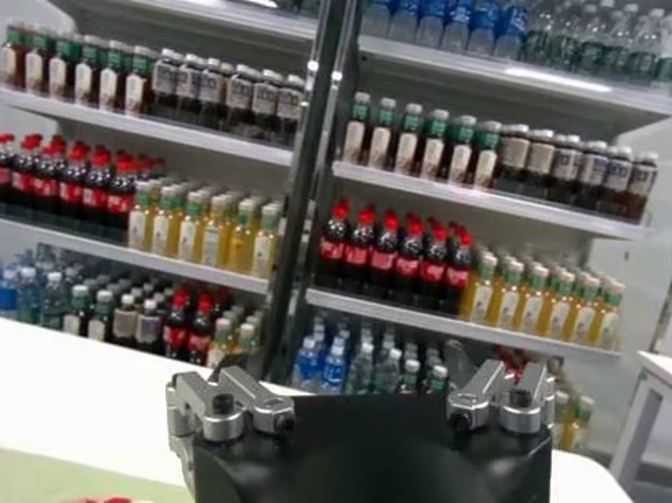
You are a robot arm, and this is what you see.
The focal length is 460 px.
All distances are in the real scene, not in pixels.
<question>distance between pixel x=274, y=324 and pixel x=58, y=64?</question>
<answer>about 3.0 ft</answer>
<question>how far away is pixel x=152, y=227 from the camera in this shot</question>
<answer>about 4.2 ft</answer>
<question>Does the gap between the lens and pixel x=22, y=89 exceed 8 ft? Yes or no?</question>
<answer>no</answer>
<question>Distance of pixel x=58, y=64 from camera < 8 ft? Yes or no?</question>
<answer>yes</answer>
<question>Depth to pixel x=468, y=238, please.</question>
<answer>about 4.1 ft</answer>
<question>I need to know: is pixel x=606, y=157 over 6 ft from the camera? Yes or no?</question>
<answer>no</answer>
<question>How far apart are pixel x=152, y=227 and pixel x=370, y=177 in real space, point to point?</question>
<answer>about 2.1 ft</answer>
